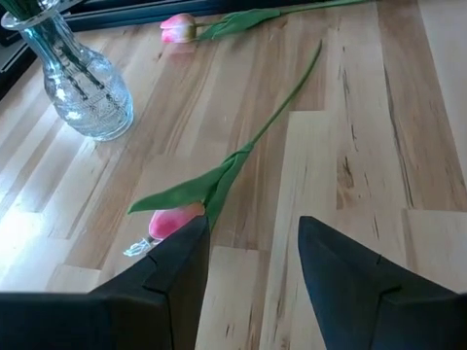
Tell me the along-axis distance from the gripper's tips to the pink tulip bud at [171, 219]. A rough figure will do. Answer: roughly 4 inches
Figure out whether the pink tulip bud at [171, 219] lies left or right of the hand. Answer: left
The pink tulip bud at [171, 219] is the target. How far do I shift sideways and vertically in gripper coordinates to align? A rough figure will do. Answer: left: 2 inches and down: 2 inches
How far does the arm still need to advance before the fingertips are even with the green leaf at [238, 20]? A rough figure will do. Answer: roughly 14 inches
